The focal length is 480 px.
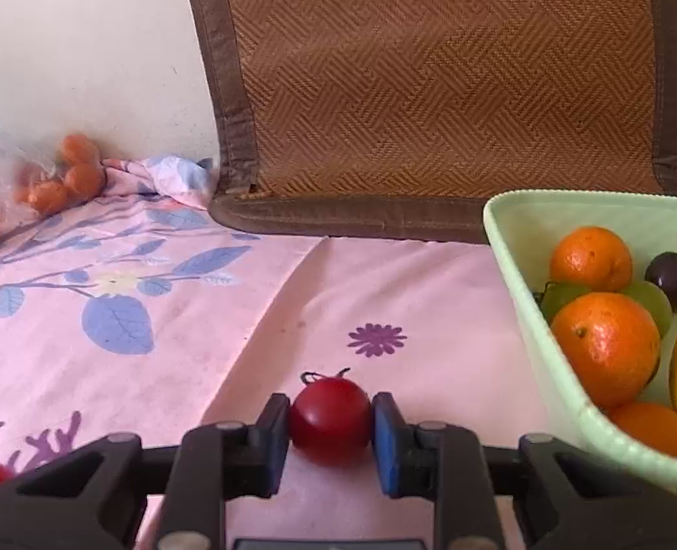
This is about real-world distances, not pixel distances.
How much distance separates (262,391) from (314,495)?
5.6cm

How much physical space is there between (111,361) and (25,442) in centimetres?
5.9

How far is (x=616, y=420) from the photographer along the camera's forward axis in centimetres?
12.6

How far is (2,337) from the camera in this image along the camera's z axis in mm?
228

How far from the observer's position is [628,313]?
0.448 ft

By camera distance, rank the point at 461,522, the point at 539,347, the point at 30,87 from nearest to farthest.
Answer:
1. the point at 461,522
2. the point at 539,347
3. the point at 30,87

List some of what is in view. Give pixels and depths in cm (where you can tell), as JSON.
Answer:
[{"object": "brown woven mat", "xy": [438, 37], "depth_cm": 32.1}, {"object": "dark stem", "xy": [344, 372]}, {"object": "pale green bowl", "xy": [667, 478]}]

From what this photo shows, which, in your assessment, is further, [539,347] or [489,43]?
[489,43]

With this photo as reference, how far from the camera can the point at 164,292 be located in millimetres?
263

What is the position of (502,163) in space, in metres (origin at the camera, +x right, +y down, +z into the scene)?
(0.124, -0.085, 0.353)

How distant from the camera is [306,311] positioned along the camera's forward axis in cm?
23.8

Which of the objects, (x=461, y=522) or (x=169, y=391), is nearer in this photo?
(x=461, y=522)

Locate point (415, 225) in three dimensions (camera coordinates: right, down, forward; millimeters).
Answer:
(51, -33, 317)

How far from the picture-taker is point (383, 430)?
0.115 meters

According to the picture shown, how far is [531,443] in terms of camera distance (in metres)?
0.087

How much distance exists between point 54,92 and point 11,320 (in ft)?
1.021

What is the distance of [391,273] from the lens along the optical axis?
0.269m
